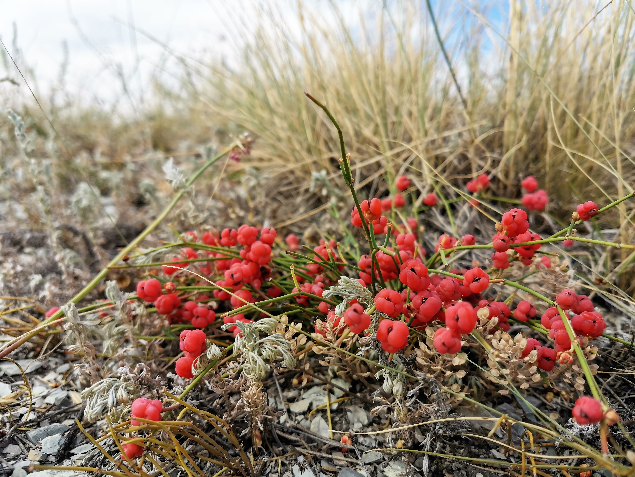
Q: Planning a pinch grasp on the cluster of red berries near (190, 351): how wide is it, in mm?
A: 7 millimetres, roughly.
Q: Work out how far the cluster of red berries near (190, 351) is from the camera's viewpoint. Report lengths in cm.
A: 13.0 centimetres.
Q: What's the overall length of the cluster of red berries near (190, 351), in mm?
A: 15 millimetres end to end.
